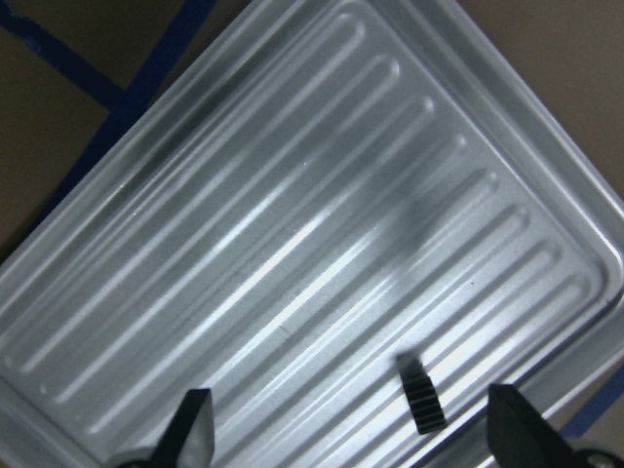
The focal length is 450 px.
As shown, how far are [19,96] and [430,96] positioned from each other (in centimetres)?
16.4

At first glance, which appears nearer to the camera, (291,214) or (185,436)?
(185,436)

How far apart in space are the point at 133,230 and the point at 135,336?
4.7 centimetres

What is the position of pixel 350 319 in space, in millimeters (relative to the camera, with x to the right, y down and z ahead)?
(16, 37, 196)

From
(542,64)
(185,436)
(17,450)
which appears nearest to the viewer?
(185,436)

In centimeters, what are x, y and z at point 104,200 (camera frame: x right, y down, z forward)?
(-8.6, -1.4, 18.7)

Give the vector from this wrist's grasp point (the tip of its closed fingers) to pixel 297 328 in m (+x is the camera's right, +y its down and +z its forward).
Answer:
(-0.019, -0.017, 0.037)

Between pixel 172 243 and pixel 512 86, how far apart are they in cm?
15.1

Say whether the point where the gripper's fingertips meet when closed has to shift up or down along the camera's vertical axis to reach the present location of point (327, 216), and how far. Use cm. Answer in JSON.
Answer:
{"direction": "up", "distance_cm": 6.5}

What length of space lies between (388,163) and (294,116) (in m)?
0.042

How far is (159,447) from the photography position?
112 millimetres

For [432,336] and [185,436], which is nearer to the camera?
[185,436]

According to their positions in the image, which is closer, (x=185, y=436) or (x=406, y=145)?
(x=185, y=436)

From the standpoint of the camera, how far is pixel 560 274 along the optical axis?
0.630 ft

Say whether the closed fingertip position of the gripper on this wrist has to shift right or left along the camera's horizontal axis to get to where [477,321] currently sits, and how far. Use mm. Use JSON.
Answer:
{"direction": "right", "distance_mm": 59}

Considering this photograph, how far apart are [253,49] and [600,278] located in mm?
172

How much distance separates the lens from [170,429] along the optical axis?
120mm

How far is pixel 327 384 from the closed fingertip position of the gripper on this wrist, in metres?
0.042

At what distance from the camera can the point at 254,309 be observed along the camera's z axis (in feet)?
0.641

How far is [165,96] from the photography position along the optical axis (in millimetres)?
179

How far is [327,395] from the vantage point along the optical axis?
202mm

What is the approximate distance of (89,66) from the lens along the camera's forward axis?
7.03 inches

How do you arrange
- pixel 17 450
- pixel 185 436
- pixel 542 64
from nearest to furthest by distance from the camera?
pixel 185 436
pixel 542 64
pixel 17 450

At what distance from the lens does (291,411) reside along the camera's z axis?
20.3cm

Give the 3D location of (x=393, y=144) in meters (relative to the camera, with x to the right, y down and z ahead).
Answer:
(0.032, -0.036, 0.183)

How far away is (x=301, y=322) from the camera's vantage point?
7.72 inches

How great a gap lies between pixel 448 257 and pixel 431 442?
8.6 centimetres
